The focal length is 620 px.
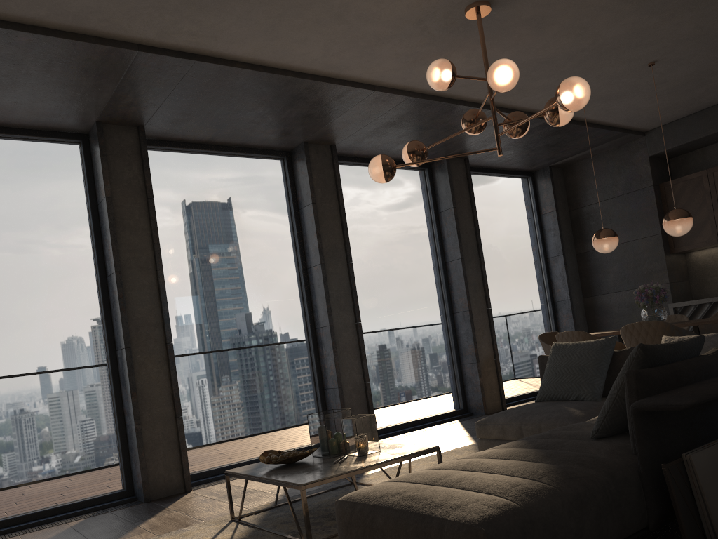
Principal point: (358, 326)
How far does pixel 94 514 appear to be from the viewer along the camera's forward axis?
461cm

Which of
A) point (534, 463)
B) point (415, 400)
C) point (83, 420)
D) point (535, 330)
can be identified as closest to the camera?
point (534, 463)

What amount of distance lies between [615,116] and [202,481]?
5690 millimetres

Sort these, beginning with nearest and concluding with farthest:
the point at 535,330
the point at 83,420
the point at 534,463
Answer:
the point at 534,463, the point at 83,420, the point at 535,330

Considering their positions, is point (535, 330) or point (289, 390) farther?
point (535, 330)

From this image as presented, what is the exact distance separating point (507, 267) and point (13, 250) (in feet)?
18.4

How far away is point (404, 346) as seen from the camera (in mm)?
6833

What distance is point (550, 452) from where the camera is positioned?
2594 millimetres

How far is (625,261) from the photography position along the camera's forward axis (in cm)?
786

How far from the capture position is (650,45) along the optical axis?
507 cm

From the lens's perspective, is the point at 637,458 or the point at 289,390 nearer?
the point at 637,458

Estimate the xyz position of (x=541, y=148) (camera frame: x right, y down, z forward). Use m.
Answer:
(2.18, -2.12, 7.40)

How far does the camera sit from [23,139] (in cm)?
484

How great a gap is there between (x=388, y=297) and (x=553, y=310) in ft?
9.18

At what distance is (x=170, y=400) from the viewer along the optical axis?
5.00 m

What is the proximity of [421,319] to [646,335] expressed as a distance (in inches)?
105

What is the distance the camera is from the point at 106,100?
456 cm

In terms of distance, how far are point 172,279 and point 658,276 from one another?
18.7 ft

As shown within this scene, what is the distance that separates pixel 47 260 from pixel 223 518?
254cm

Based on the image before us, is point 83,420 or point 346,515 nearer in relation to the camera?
point 346,515

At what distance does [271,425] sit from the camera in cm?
579

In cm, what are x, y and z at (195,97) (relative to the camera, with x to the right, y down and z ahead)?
(-124, -174, 471)

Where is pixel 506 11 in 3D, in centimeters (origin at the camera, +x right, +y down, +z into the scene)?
(100, -213, 420)
